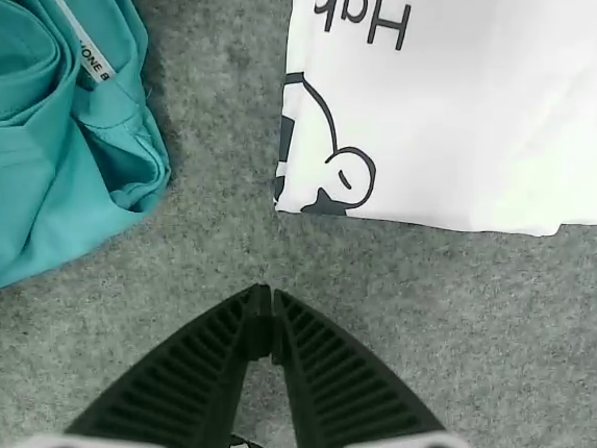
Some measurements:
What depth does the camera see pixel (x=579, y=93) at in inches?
8.0 in.
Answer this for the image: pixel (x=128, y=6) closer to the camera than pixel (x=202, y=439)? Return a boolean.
False
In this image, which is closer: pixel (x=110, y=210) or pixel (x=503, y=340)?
Pixel (x=110, y=210).
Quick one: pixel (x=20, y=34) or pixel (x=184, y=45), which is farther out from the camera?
Pixel (x=184, y=45).
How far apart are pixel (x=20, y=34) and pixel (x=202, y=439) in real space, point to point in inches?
6.9 in.
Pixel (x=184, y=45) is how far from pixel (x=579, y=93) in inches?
6.9 in.
